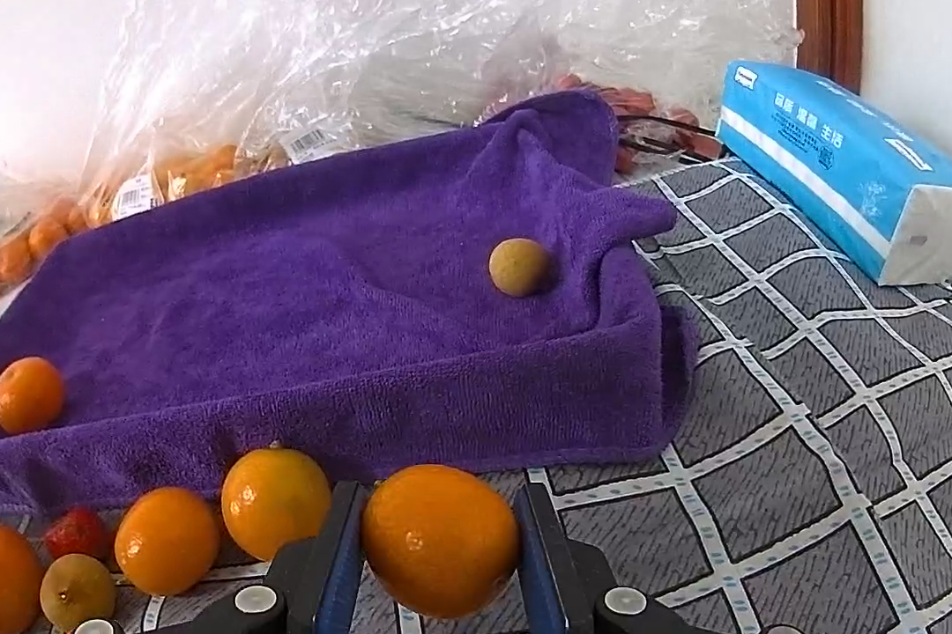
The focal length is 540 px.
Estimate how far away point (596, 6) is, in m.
0.372
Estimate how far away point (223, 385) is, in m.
0.215
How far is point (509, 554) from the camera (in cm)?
9.9
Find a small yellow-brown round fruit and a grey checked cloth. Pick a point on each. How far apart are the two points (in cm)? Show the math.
Small yellow-brown round fruit: at (520, 267), depth ≈ 21.5 cm
Grey checked cloth: at (897, 474), depth ≈ 12.3 cm
Offset across the image ≈ 13.3 cm
Depth offset = 21.5 − 12.3 = 9.2 cm
Total distance = √(offset across the image² + depth offset²) = √(13.3² + 9.2²) = 16.2 cm
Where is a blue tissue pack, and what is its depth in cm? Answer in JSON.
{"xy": [838, 136], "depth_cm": 18.6}
